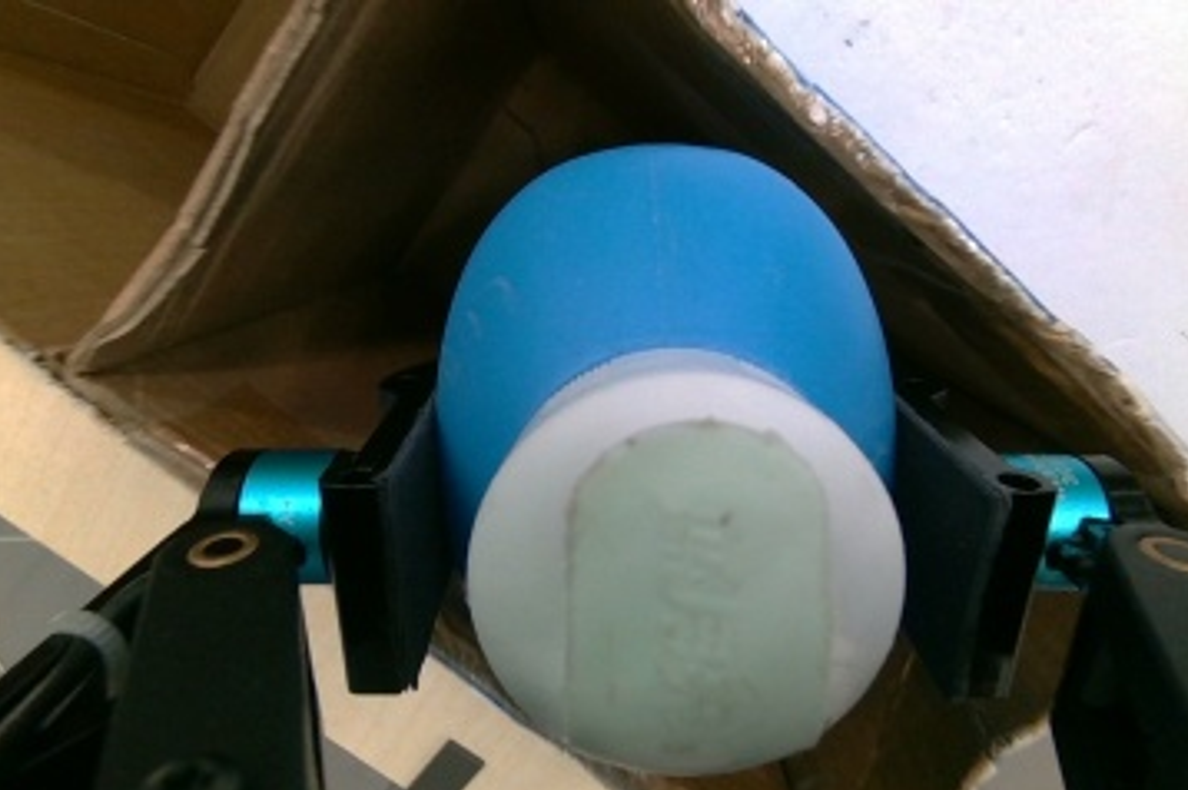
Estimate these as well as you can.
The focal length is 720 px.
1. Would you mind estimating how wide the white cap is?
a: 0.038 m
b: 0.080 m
a: 0.038 m
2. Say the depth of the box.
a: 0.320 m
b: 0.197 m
b: 0.197 m
